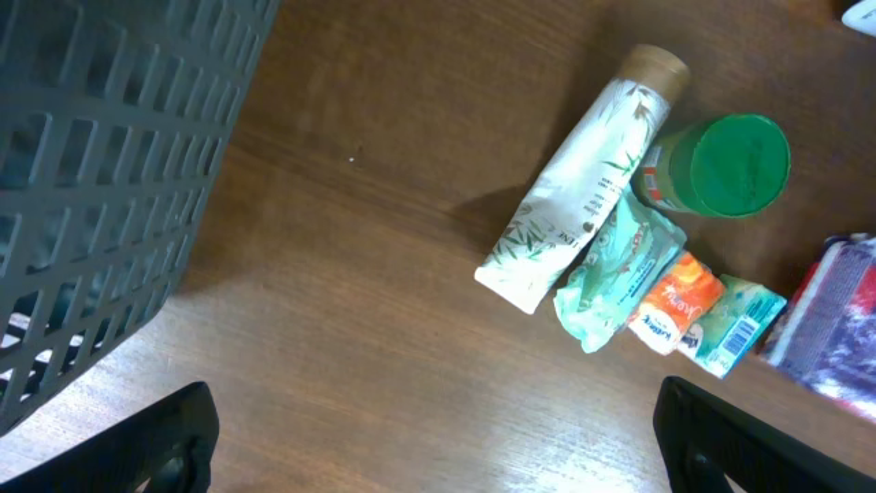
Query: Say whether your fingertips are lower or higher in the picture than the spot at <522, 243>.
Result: Lower
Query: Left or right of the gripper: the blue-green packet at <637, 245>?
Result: Right
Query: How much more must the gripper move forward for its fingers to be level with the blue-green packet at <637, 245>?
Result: 22.5 centimeters
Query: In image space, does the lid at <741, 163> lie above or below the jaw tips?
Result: Above
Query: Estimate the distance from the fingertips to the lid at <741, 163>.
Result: 28.1 centimeters
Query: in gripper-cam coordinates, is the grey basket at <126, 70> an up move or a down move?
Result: Up
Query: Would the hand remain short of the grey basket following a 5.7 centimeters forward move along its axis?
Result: Yes
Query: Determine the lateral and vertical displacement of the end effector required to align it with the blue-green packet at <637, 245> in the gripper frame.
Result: 14.7 centimeters right, 7.1 centimeters down
